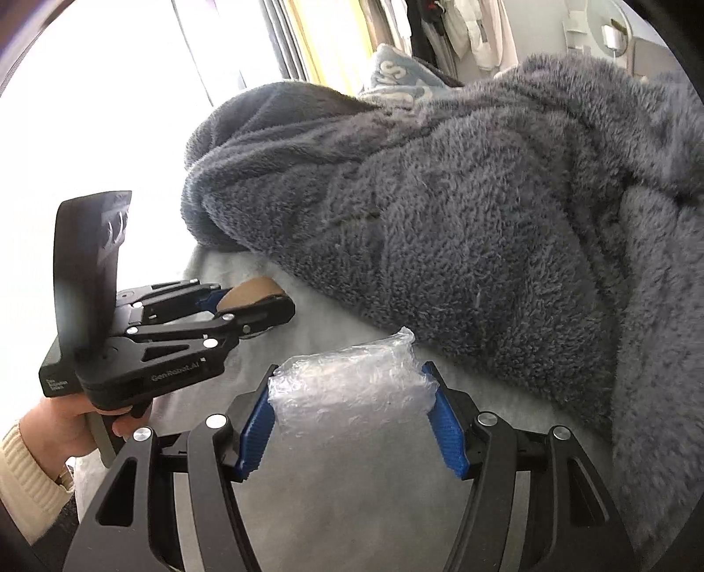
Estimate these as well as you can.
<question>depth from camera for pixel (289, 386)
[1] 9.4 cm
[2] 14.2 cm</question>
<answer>[1] 9.4 cm</answer>
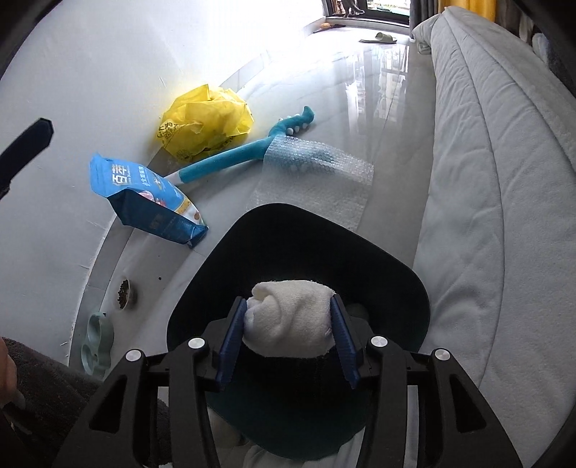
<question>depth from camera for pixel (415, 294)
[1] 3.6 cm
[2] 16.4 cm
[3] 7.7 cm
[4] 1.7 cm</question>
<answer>[2] 16.4 cm</answer>
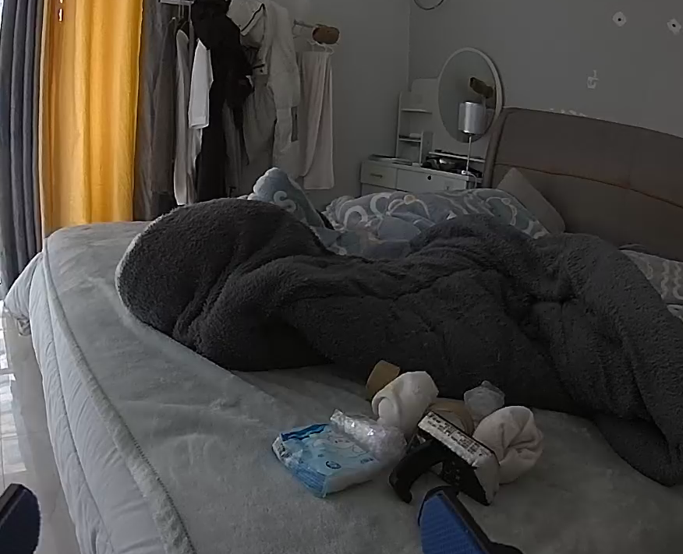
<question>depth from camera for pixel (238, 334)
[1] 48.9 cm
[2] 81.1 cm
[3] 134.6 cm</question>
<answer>[1] 48.9 cm</answer>
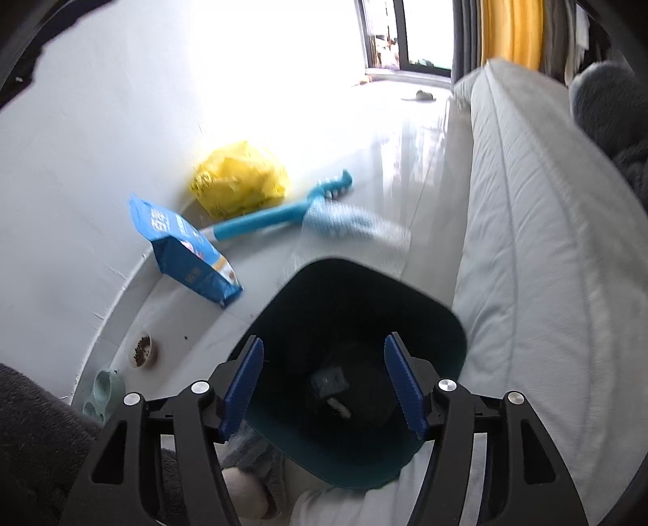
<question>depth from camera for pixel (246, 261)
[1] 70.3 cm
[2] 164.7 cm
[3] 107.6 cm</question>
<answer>[1] 70.3 cm</answer>
